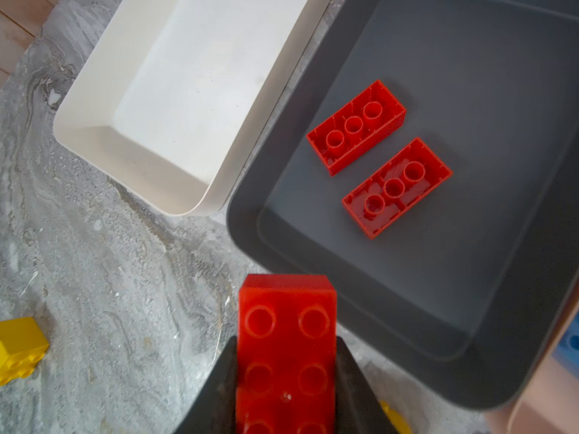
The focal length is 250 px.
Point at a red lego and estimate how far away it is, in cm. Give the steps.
Position in the image: (288, 306)
Opposite edges: (237, 354), (335, 356)
Apparent size = √((335 − 237)² + (356 − 354)²) = 98 px
True size ≈ 3.0 cm
Distance from the camera = focal length × true size ÷ apparent size = 250 × 3.0 ÷ 98 = 7.7 cm
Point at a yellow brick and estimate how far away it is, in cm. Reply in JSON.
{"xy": [9, 347], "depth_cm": 21.5}
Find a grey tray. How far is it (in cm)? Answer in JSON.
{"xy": [523, 75], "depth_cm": 18.3}
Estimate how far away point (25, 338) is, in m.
0.229
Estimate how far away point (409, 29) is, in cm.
21.0
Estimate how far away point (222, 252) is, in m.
0.215
